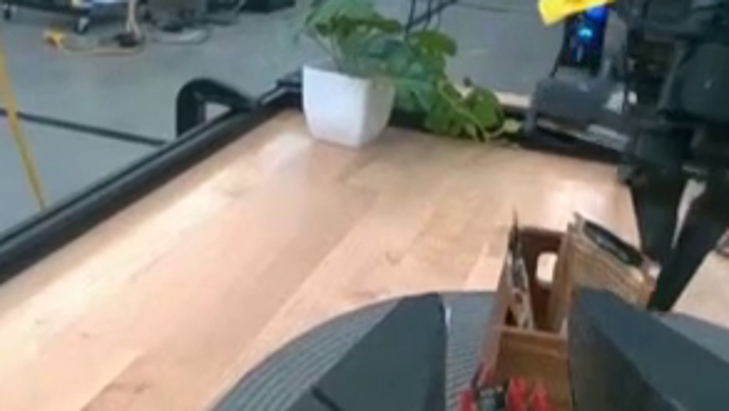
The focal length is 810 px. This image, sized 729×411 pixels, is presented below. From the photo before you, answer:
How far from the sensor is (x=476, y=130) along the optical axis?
75.9 cm

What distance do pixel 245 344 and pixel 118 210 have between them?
19.5 cm

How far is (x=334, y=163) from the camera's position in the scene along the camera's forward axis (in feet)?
2.31

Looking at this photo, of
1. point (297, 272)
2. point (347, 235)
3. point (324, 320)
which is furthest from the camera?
point (347, 235)

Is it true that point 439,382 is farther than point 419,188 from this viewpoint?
No

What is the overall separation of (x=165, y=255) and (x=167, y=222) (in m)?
0.05

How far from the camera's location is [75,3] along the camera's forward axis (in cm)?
427.4

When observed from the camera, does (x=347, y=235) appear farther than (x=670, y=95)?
Yes

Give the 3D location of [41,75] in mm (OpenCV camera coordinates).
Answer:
(-1409, -571, 3618)

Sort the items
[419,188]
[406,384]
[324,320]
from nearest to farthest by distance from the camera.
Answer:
[406,384] < [324,320] < [419,188]

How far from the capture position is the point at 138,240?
0.55 m

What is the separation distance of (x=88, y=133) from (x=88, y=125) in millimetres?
38

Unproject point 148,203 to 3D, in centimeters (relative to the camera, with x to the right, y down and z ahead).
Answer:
(-15.8, -0.2, 60.7)

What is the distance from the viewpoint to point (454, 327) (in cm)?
47.1

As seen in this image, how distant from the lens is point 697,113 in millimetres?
353

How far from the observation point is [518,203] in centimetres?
64.5

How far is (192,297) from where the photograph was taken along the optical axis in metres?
0.49

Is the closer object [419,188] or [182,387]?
[182,387]

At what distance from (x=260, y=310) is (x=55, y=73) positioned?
3512mm

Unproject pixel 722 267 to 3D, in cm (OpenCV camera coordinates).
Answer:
(25.7, 4.5, 56.0)

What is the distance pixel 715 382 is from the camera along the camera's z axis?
0.07m

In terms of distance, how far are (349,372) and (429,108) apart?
691 mm

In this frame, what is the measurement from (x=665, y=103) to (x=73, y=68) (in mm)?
3754
